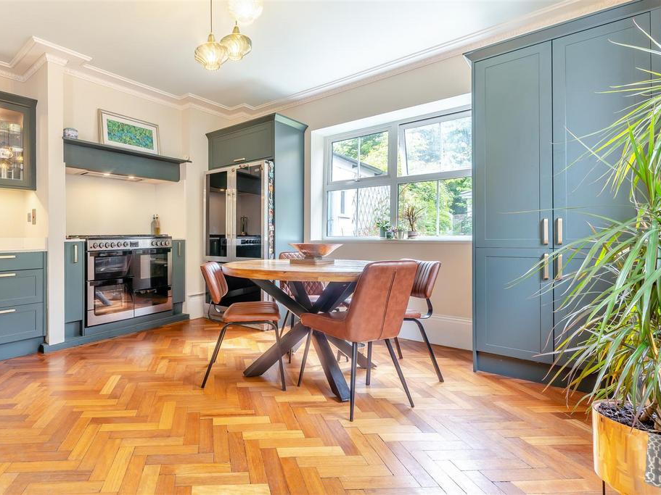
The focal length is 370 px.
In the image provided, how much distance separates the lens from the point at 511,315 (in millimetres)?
2514

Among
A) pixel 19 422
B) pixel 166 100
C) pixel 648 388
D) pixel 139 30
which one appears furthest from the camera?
pixel 166 100

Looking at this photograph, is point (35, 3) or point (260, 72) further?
point (260, 72)

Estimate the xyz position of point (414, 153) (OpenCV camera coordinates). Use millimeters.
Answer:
(874, -978, 3794)

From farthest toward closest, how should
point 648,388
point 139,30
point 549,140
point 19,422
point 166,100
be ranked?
point 166,100, point 139,30, point 549,140, point 19,422, point 648,388

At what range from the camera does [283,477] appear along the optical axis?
1466mm

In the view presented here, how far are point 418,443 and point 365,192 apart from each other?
2869 mm

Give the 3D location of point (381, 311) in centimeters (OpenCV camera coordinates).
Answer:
(27, 34, 197)

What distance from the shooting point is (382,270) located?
1.88 m

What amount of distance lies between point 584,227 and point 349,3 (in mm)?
2214

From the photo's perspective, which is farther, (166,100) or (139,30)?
(166,100)

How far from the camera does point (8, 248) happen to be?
305 cm

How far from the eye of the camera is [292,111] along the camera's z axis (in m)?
4.53

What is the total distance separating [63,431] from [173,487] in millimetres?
816

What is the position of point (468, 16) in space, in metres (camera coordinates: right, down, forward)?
(1.06, -1.77, 2.80)

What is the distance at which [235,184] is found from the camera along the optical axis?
4272 mm

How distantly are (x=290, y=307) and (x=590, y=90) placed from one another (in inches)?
92.1

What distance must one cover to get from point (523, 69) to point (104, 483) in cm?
320

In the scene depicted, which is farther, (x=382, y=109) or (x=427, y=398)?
(x=382, y=109)

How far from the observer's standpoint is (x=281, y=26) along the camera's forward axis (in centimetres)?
292

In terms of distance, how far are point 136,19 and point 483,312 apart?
3.45 metres

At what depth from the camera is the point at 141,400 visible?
2.18 metres

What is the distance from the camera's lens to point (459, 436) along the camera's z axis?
1770 mm
